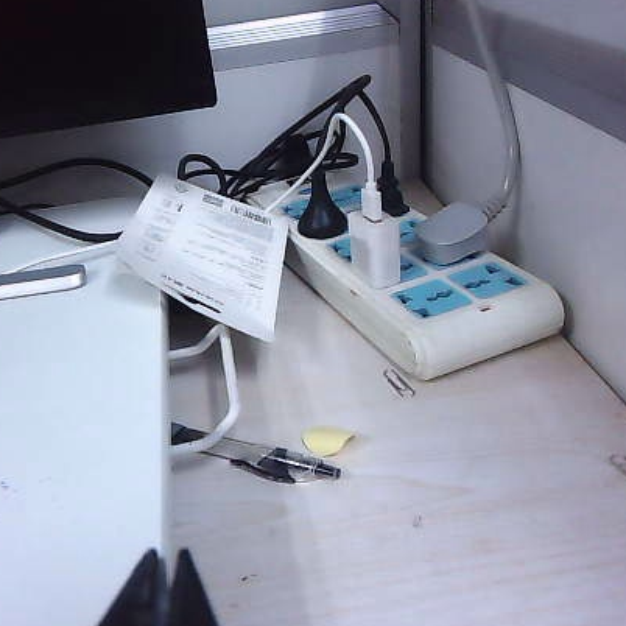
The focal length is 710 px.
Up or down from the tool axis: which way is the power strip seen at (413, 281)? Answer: Go down.
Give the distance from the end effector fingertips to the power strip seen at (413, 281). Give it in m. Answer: 0.360 m from the fingertips.
